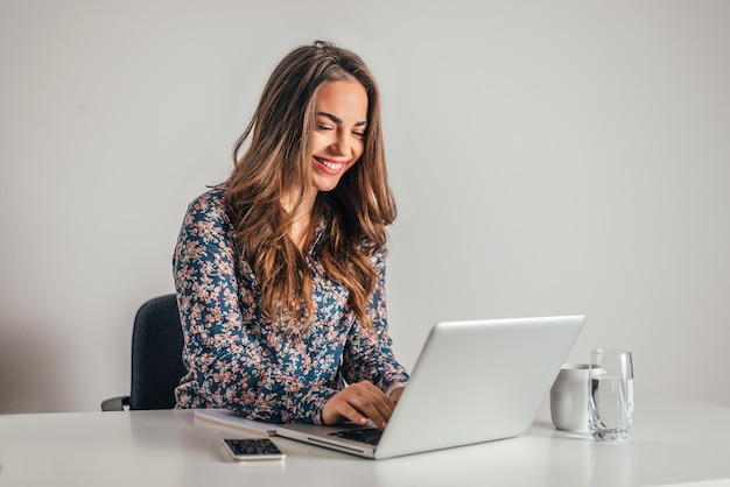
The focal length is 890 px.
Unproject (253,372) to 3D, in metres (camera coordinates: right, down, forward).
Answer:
(-0.22, 0.25, 1.72)

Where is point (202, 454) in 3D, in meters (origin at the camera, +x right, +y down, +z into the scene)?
(-0.25, 0.33, 1.36)

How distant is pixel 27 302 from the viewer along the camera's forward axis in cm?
278

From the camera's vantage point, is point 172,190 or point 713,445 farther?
point 172,190

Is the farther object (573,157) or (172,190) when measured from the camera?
(573,157)

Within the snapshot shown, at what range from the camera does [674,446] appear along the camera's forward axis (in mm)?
1473

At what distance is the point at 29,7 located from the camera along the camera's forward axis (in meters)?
2.75

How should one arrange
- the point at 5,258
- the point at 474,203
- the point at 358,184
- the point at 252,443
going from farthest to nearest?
the point at 474,203 > the point at 5,258 > the point at 358,184 > the point at 252,443

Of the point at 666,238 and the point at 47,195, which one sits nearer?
the point at 47,195

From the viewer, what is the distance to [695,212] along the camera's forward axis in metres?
3.59

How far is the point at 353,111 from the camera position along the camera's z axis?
2092 mm

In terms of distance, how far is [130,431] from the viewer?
1555mm

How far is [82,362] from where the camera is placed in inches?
112

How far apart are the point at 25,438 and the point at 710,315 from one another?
9.51 feet

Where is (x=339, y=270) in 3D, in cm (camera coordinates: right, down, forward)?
(-6, 7, 215)

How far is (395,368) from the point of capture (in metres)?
2.02

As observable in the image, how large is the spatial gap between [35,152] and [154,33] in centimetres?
54

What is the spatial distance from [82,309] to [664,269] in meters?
2.23

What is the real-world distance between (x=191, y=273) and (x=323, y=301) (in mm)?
375

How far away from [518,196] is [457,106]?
0.42 meters

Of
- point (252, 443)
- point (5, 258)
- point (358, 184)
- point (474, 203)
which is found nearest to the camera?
point (252, 443)

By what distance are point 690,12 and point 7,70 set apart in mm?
2587

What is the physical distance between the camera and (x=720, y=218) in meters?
3.62
